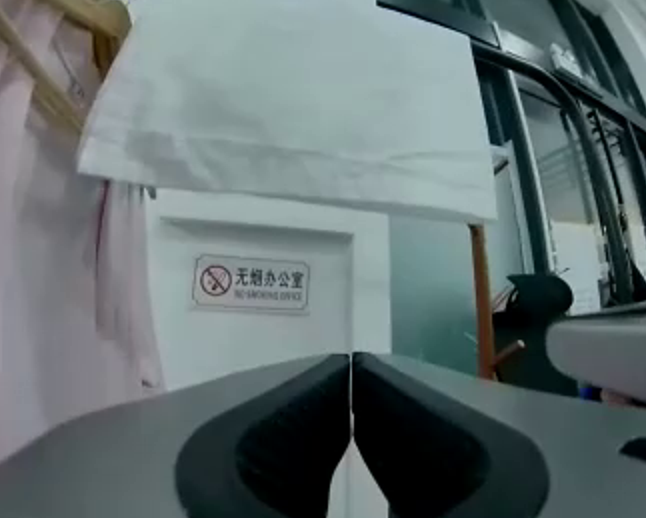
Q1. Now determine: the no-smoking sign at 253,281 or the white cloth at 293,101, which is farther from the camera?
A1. the no-smoking sign

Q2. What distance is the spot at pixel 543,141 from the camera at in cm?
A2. roughly 136.3cm

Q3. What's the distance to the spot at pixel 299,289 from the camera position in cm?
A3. roughly 68.0cm

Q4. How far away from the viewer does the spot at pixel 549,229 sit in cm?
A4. roughly 119.8cm

